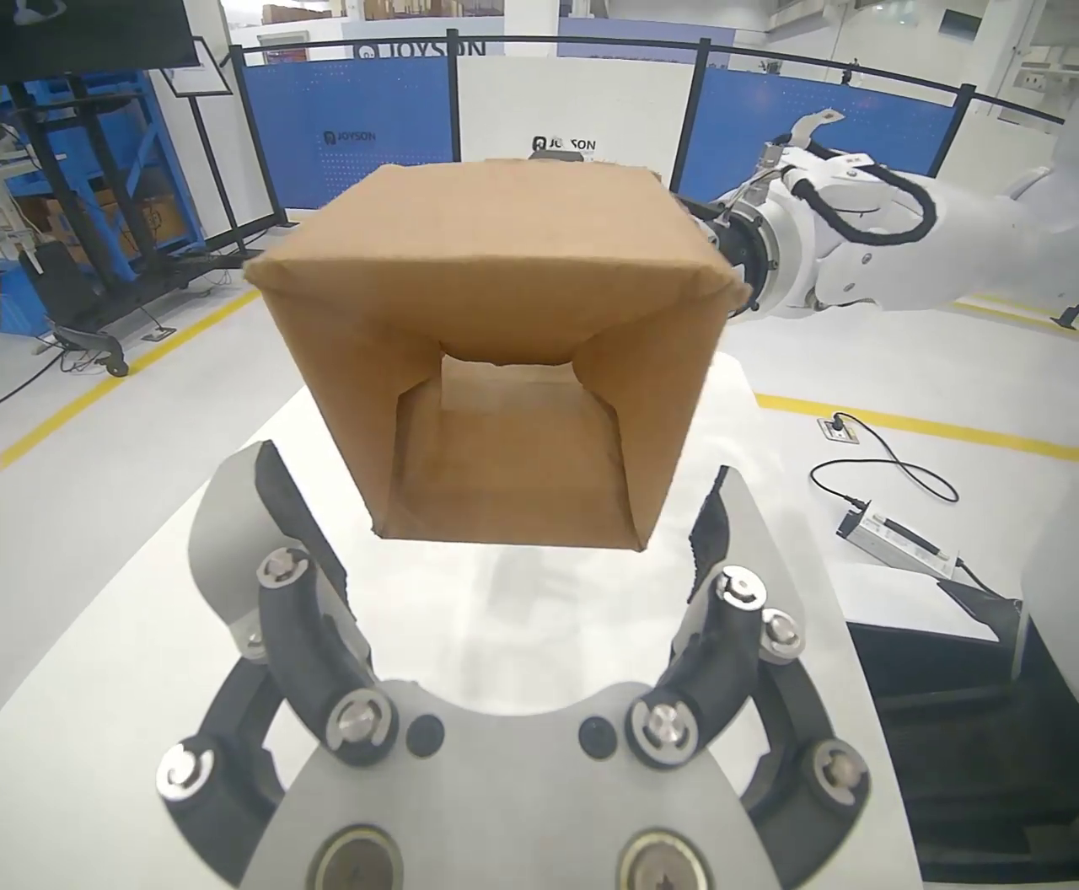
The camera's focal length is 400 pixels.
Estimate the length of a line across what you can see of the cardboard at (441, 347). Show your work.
Actual span ≈ 7.1 cm
Opposite edges: (287, 341), (709, 360)
Apparent span = √((709 − 287)² + (360 − 341)²) = 422 px
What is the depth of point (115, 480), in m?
1.17
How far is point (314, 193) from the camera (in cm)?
301.5
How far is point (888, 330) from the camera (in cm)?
207.7
